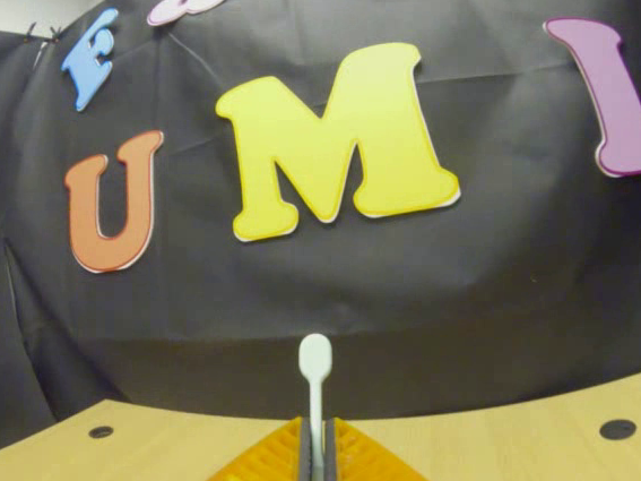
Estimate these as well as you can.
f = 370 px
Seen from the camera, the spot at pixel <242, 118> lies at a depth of 58.1 cm.
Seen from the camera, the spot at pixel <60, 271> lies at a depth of 70.3 cm.
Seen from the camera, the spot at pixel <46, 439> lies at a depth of 44.7 cm.
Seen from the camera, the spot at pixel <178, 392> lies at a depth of 61.3 cm.
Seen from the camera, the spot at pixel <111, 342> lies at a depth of 64.9 cm.
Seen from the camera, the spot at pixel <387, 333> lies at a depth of 49.4 cm.
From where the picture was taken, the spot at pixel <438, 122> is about 47.9 cm away.
